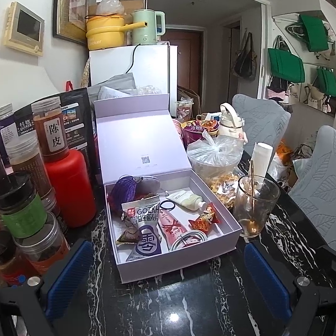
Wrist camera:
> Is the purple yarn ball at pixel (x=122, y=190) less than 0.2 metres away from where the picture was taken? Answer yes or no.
no
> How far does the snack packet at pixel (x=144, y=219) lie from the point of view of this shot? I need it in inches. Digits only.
11.9
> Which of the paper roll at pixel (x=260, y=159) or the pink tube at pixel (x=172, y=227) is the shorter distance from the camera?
pink tube
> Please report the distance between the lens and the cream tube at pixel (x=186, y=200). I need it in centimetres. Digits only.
44.0
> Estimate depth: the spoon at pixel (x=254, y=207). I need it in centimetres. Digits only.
31.1
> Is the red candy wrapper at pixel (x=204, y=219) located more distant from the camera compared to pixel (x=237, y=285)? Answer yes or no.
yes
